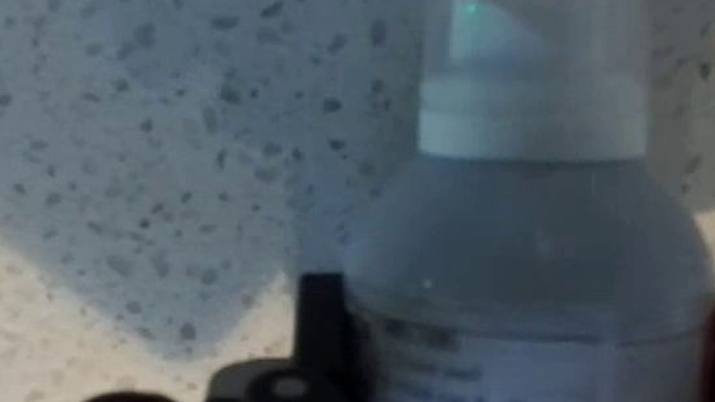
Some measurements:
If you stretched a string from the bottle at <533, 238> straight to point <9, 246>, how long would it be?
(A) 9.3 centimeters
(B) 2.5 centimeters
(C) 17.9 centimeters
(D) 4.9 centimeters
A
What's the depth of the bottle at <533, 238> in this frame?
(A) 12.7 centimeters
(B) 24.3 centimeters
A
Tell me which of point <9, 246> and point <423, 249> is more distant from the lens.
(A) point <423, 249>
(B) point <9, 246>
B
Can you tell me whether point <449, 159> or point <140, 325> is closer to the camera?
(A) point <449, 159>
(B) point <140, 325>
A
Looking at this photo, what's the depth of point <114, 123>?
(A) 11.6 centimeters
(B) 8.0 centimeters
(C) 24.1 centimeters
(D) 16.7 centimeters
D
